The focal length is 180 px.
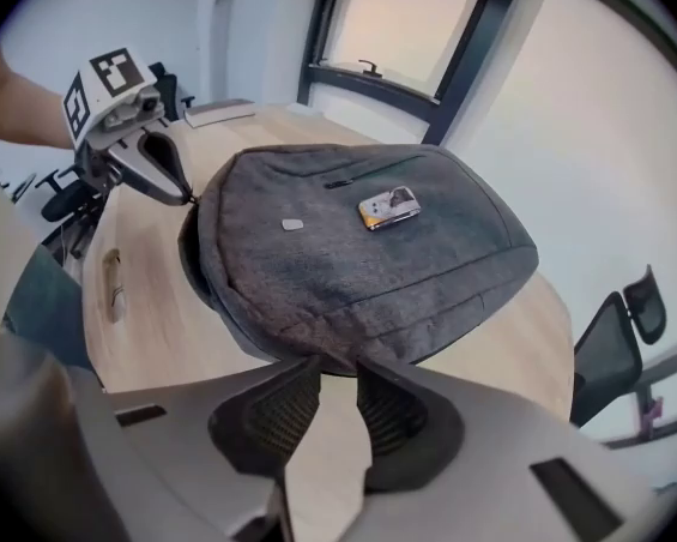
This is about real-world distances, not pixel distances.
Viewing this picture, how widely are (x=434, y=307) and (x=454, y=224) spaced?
117 mm

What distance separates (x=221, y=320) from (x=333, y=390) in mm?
120

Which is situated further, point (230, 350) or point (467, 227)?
point (467, 227)

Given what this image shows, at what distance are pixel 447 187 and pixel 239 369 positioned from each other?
0.310 metres

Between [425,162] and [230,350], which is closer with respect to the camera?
[230,350]

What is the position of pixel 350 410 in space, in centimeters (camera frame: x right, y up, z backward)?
(1.0, -11.8, -13.2)

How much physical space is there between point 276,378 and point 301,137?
52.4 centimetres

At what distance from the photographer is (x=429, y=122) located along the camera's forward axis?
1.815 ft

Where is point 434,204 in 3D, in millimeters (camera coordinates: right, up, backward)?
(119, 82, -202)

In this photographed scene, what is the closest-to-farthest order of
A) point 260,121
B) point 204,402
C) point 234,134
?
1. point 204,402
2. point 234,134
3. point 260,121

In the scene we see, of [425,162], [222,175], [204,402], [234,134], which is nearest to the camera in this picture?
[204,402]

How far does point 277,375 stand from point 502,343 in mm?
296

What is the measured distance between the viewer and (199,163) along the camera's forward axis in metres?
0.276

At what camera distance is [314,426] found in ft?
0.397

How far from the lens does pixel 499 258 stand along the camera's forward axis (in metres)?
0.184

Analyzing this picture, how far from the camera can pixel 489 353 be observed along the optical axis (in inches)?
7.33

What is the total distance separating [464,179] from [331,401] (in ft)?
1.031

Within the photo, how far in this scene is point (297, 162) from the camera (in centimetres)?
22.2

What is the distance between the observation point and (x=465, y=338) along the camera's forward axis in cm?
19.0

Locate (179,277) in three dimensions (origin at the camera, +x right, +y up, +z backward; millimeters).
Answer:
(-174, -8, -162)

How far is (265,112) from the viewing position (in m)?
0.507

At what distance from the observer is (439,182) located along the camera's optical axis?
209mm

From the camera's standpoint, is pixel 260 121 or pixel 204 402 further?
pixel 260 121
